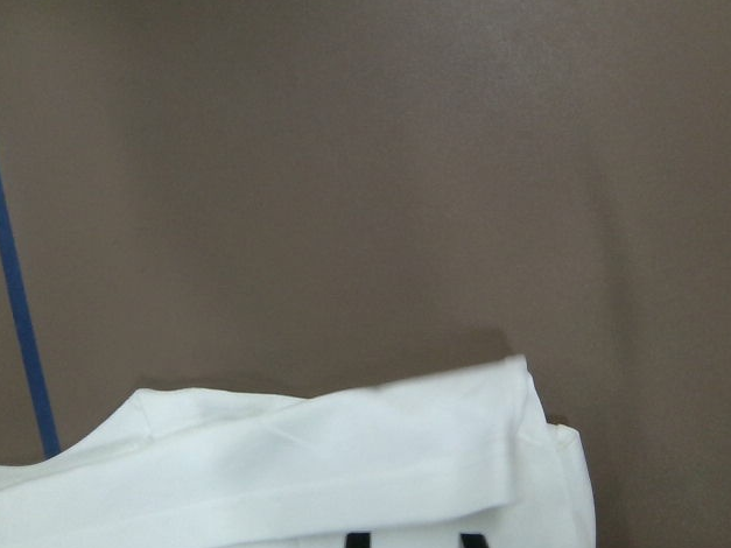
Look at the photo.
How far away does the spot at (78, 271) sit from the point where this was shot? ~0.283 m
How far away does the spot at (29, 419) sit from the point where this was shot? ~0.289 m
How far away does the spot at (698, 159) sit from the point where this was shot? ~0.233 m
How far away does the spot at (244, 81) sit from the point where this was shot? ~0.267 m
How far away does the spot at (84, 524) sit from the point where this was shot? ~0.282 m
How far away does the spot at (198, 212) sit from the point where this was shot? ~0.272 m
